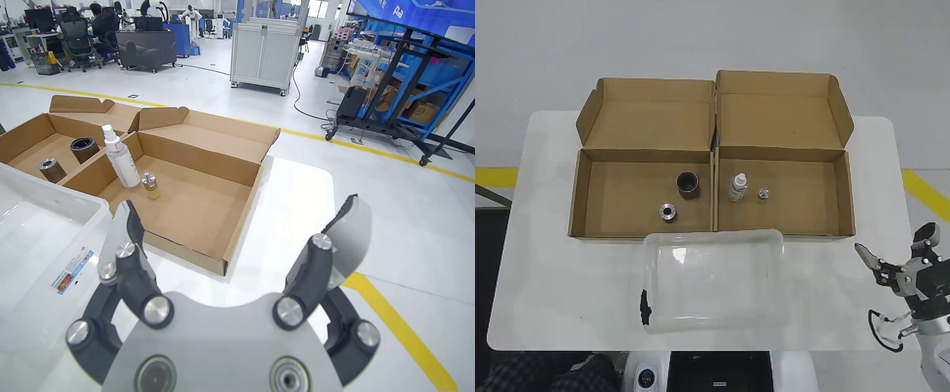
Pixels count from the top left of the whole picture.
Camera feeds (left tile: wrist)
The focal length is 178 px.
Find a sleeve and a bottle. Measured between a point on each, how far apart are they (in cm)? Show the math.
Sleeve: pixel (51, 170), depth ≈ 36.0 cm
Bottle: pixel (118, 159), depth ≈ 33.6 cm
Gap in the image plane ≈ 17.0 cm
Depth gap = 36.0 − 33.6 = 2.4 cm
Straight-line distance = √(gap in the image plane² + depth gap²) = √(17.0² + 2.4²) = 17.2 cm
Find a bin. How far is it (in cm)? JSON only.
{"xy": [56, 208], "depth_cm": 32.4}
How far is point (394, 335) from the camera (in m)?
0.656
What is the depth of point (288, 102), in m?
2.422
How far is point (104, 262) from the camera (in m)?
0.079
